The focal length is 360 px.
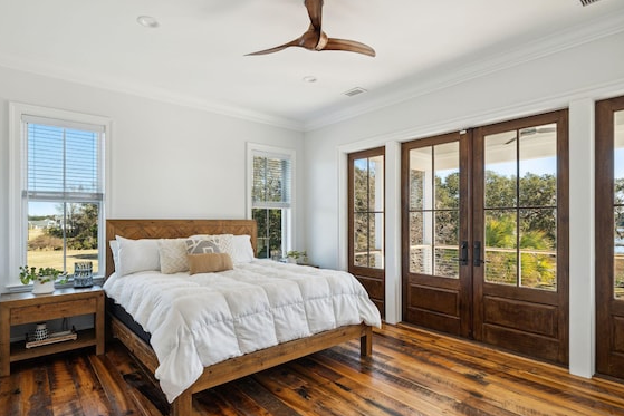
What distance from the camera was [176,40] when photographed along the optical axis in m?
3.10

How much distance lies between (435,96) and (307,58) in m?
1.51

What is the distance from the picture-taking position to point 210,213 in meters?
4.70

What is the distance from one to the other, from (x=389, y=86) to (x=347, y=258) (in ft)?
7.68

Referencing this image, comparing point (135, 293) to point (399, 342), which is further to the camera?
point (399, 342)

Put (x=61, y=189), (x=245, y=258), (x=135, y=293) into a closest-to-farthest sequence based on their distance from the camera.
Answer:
(x=135, y=293) < (x=61, y=189) < (x=245, y=258)

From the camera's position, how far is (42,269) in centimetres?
328

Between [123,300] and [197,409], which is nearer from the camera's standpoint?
[197,409]

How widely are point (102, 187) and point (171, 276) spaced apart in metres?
1.38

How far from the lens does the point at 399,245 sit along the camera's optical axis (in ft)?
14.5

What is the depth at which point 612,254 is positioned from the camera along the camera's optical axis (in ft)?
9.43

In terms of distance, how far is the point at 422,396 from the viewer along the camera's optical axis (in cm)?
256

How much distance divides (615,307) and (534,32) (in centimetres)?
230

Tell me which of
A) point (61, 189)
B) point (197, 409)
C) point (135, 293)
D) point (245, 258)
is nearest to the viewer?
point (197, 409)

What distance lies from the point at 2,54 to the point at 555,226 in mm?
5210

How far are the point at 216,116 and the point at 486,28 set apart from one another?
326cm

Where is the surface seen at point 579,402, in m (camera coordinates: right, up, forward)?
(1.86, -1.35, 2.49)

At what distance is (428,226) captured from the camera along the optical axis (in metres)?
4.18

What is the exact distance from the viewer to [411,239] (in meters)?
4.36

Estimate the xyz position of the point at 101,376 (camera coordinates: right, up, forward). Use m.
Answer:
(-1.72, -1.38, 2.85)

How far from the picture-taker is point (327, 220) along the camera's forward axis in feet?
17.4

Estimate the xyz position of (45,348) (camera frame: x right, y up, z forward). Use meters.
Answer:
(-2.34, -1.24, 3.06)

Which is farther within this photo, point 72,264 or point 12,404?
point 72,264
